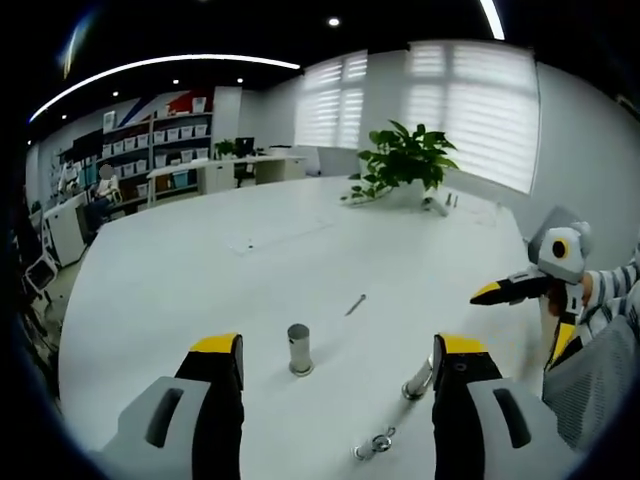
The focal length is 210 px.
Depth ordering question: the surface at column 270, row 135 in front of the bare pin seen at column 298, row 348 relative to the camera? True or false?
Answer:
False
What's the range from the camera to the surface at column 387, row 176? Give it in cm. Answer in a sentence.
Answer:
Measured from the camera, the surface at column 387, row 176 is 77.9cm away.
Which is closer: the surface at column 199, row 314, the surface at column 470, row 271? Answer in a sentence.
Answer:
From the camera's viewpoint, the closer of the surface at column 199, row 314 and the surface at column 470, row 271 is the surface at column 199, row 314.
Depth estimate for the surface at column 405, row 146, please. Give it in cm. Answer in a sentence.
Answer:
The camera sees the surface at column 405, row 146 at a depth of 78.0cm.
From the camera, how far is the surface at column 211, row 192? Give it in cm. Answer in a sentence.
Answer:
Looking through the camera, the surface at column 211, row 192 is about 233.3cm away.
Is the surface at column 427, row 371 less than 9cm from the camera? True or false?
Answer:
False
